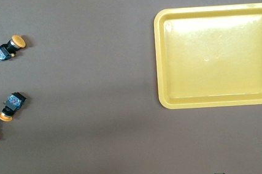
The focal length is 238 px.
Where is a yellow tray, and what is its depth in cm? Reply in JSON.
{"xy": [218, 55], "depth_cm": 64.8}
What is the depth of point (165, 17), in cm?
61.7
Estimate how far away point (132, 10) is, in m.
0.627
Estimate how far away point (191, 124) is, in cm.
68.7
